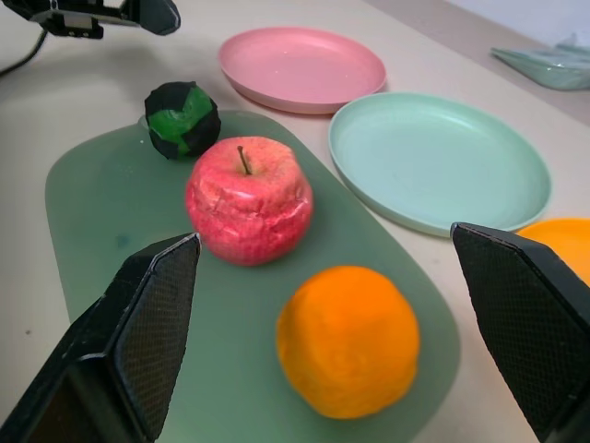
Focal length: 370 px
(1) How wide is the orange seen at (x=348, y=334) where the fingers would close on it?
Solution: 6.6 cm
